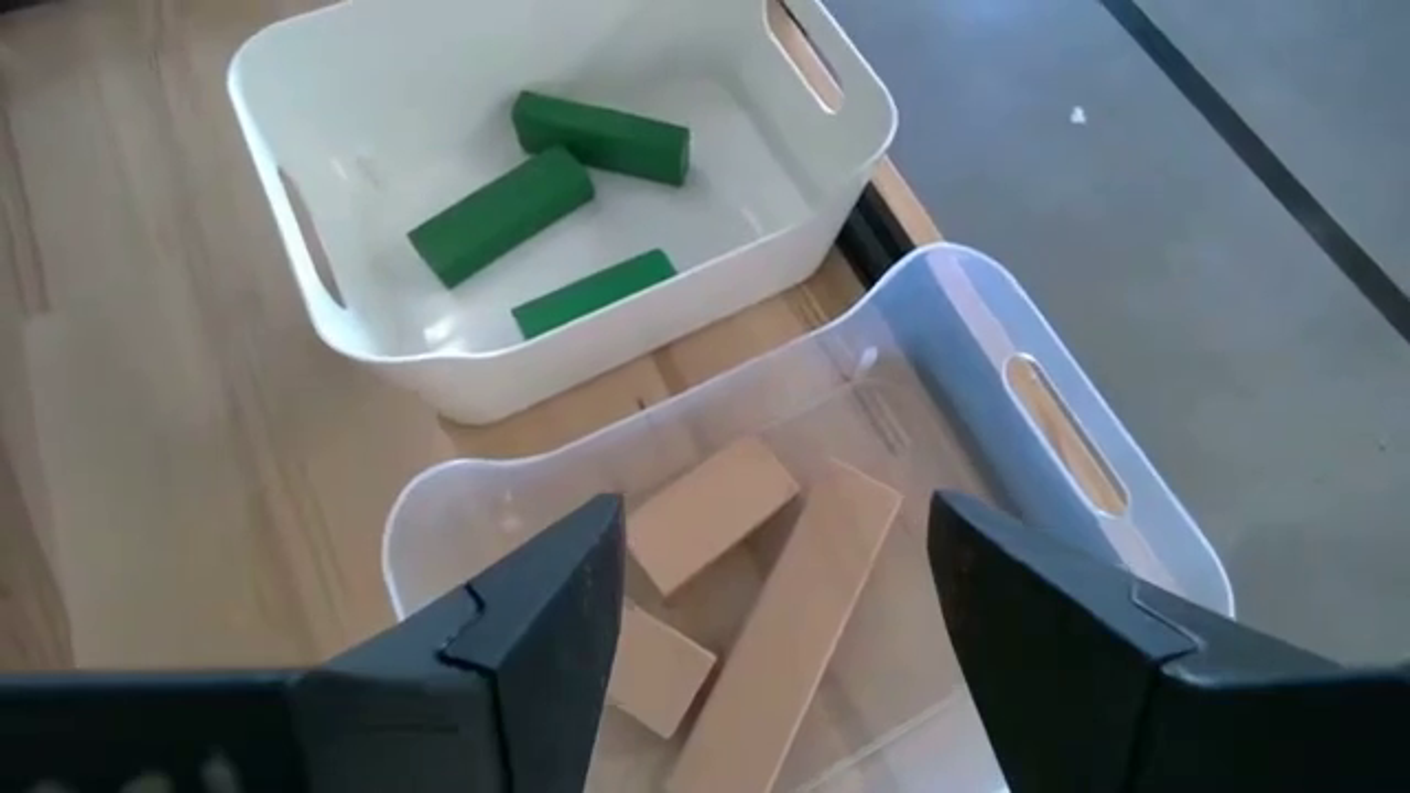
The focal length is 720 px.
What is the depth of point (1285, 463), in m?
1.225
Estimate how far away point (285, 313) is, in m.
0.291
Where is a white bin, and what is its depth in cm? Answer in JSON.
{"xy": [380, 80], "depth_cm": 27.8}
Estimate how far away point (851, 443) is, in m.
0.280
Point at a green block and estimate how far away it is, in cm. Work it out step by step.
Pixel: (540, 190)
Endpoints: (428, 261), (580, 164)
Size in pixels = sqrt((580 - 428)**2 + (261 - 164)**2) = 180 px
True size ~ 7.5 cm
Distance = focal length * true size / size in pixels = 720 * 7.5 / 180 = 30.0 cm
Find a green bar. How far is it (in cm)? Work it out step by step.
Pixel: (532, 311)
Endpoints: (518, 325), (668, 261)
Size in pixels = sqrt((668 - 518)**2 + (325 - 261)**2) = 163 px
True size ~ 6.2 cm
Distance = focal length * true size / size in pixels = 720 * 6.2 / 163 = 27.4 cm
